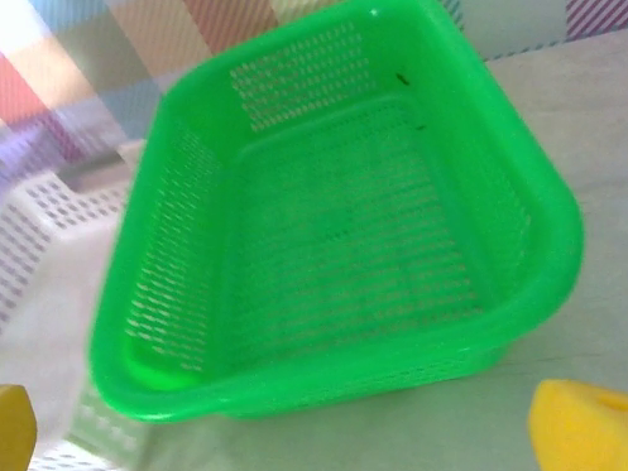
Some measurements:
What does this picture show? An empty green plastic basket sits on a pale surface beside a white perforated container, with checked fabric behind them and yellow gripper tips at the bottom corners.
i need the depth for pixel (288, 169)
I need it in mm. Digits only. 479
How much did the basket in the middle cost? The photo can't show what it cost.
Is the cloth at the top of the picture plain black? No, it's multicoloured and checked.
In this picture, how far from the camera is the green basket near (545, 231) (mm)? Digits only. 228
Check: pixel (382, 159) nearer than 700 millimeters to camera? Yes
